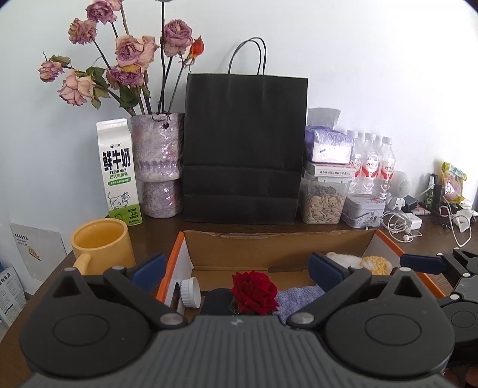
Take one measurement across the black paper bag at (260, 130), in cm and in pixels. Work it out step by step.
Real size ≈ 24.5 cm
Endpoints: (184, 127), (304, 133)
Size in pixels = √((304 - 184)² + (133 - 127)²) = 120 px
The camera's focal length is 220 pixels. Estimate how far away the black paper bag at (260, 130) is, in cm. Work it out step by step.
Depth = focal length · real size / size in pixels = 220 · 24.5 / 120 = 44.9 cm
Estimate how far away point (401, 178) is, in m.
0.525
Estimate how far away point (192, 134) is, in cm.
43.9
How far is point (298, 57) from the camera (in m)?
0.468
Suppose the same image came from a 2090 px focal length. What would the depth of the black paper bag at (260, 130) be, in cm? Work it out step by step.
Depth = focal length · real size / size in pixels = 2090 · 24.5 / 120 = 426.7 cm
